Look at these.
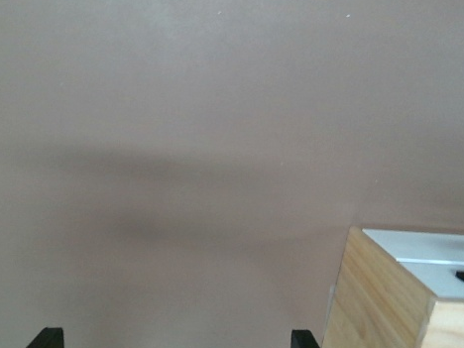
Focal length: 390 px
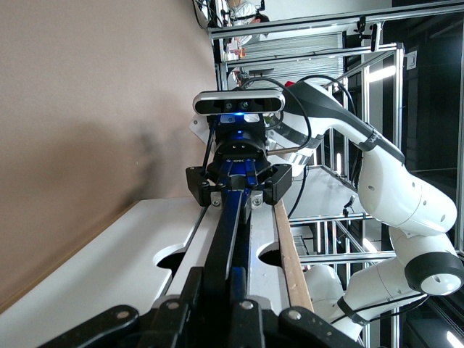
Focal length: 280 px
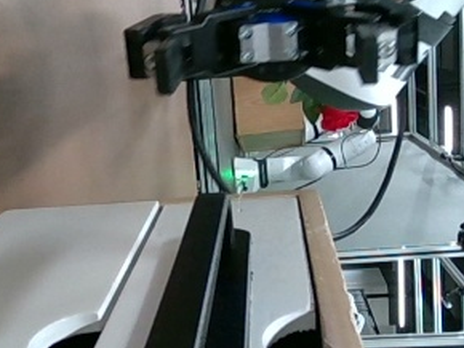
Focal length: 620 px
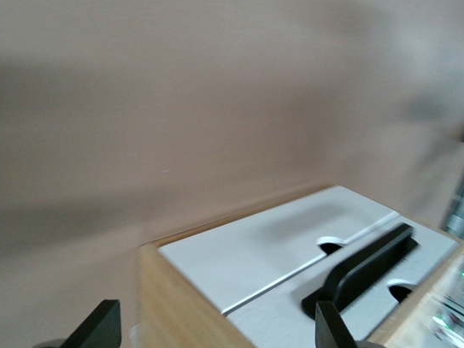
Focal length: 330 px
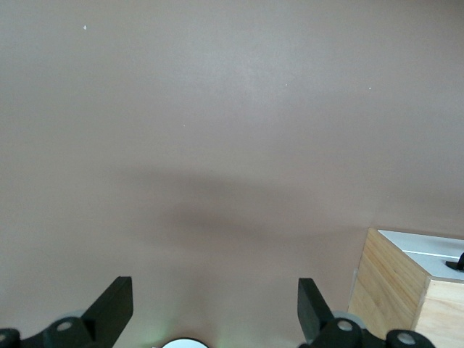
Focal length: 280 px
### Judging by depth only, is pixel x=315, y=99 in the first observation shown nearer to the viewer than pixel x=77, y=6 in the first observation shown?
nope

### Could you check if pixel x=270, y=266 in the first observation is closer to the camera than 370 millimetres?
nope

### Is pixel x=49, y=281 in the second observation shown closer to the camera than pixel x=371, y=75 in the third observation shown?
yep

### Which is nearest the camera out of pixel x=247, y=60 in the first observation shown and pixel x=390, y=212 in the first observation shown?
pixel x=247, y=60 in the first observation shown

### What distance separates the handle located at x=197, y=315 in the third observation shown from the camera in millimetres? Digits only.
160

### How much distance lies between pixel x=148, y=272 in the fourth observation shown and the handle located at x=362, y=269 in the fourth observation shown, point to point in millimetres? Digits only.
198

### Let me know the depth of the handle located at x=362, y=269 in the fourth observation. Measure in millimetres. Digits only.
284

